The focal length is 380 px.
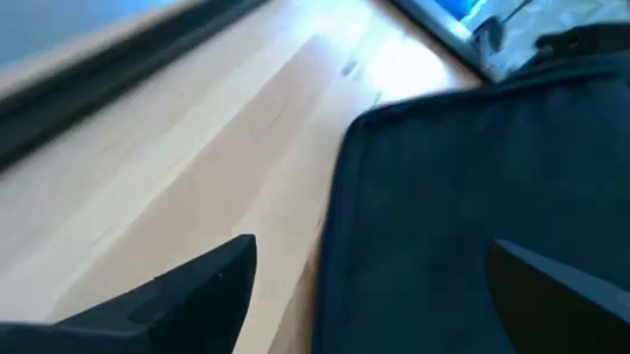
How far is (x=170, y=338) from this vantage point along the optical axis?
6.3cm

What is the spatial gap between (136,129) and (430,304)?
20.3 centimetres

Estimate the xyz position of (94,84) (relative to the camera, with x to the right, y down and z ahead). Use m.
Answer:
(-0.127, -0.053, 0.226)

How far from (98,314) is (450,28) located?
0.681 metres

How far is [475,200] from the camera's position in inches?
10.00

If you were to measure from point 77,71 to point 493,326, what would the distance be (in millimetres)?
279

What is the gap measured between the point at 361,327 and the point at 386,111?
0.190 metres

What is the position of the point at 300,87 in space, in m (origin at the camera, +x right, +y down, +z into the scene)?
(-0.012, -0.080, 0.342)

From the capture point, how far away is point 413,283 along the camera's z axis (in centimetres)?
23.2

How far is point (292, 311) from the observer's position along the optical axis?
0.692ft

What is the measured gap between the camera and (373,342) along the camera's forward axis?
21.2cm

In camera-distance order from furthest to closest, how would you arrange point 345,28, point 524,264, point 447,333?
point 345,28
point 447,333
point 524,264

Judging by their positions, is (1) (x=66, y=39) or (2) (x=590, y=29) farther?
(2) (x=590, y=29)

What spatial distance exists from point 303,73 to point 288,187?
0.141m

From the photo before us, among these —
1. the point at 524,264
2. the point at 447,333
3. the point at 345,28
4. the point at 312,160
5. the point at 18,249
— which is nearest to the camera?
the point at 524,264

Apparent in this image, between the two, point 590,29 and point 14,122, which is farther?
point 590,29

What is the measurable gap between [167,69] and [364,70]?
0.227 metres

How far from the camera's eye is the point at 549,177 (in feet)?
0.790

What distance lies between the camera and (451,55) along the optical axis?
0.631 m

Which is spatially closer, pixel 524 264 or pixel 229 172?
pixel 524 264

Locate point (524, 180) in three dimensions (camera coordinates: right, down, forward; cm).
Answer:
(14.2, 0.2, 24.7)

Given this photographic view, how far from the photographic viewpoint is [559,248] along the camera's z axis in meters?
0.215

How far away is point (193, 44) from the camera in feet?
0.978
